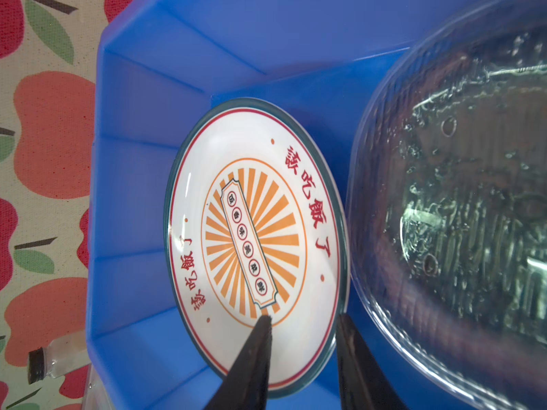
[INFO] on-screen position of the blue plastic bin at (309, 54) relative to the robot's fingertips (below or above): above
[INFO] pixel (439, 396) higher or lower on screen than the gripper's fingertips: lower
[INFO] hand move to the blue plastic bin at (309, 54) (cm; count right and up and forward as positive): (1, 10, 11)
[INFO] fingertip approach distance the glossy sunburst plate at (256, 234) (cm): 7
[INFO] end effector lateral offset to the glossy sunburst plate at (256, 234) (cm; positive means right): -3
